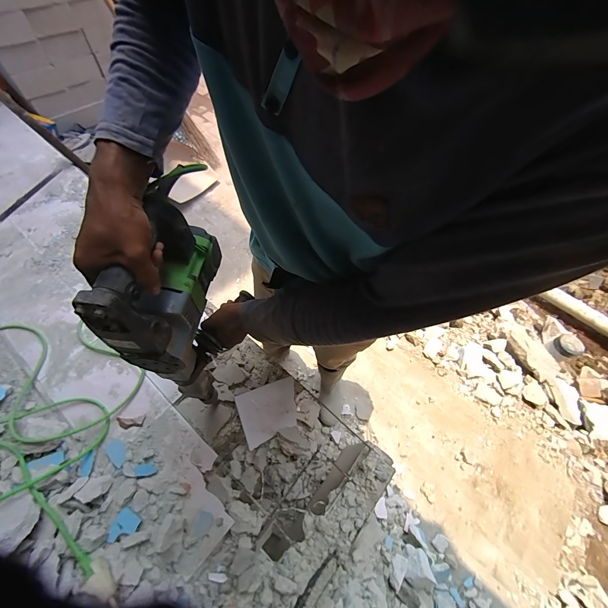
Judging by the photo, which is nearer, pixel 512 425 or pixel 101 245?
pixel 101 245

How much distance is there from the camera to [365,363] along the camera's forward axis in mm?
1477

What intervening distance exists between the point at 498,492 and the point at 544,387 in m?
0.68

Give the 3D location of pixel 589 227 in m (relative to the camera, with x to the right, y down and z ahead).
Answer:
(0.141, -0.038, 0.140)

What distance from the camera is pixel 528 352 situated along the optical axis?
1632mm

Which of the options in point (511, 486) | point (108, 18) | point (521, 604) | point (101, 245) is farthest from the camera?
point (108, 18)

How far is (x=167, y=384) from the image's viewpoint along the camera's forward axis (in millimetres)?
771

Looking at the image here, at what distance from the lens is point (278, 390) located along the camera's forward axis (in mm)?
799

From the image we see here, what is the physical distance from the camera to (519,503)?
1.29 metres

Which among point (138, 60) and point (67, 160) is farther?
point (67, 160)

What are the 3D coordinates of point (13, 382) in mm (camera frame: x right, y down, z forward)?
(-791, 213, 771)

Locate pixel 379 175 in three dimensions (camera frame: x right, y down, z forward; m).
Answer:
(0.051, -0.086, 0.189)

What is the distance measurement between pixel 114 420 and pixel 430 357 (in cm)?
144.4

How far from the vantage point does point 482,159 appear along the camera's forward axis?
147 mm

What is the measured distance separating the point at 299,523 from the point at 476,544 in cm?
79.7

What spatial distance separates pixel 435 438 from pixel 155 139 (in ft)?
5.14

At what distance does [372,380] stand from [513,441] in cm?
75.8

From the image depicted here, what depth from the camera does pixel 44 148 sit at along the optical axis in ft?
4.12

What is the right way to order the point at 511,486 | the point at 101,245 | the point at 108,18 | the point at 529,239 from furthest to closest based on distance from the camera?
the point at 108,18, the point at 511,486, the point at 101,245, the point at 529,239

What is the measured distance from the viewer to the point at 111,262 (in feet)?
1.03

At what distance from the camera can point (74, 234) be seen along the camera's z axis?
101.6 centimetres

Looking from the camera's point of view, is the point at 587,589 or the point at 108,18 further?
the point at 108,18

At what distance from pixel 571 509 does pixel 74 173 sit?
271.9 centimetres
